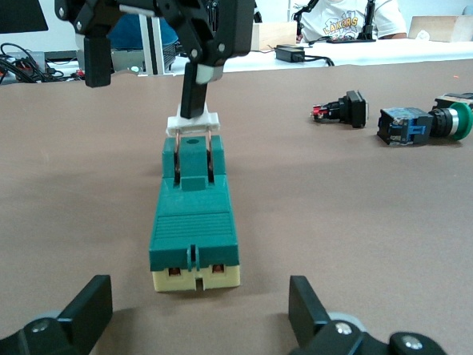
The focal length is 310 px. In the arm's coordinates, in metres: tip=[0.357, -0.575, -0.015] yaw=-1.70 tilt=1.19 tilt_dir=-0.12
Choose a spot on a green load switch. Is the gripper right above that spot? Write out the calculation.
Green load switch: pixel (194, 228)
Spot straight below the gripper: (199, 293)
Error right in the image ≈ -0.001 m
Error up in the image ≈ 0.012 m
Image right, in the arm's axes = (cos(yaw), sin(yaw)) = (cos(-1.70), sin(-1.70)) = (-0.129, -0.992)
Image up, in the arm's axes = (-sin(yaw), cos(yaw)) = (0.992, -0.129)
Move = error right * image right + error up * image up = -0.001 * (-0.129, -0.992) + 0.012 * (0.992, -0.129) = (0.012, -0.001) m
New position = tip + move = (0.357, -0.575) + (0.012, -0.001) = (0.369, -0.576) m
Distance to move = sqrt(0.012^2 + (-0.001)^2) = 0.012 m
Lined up (within 0.02 m)? 0.012 < 0.02, so yes
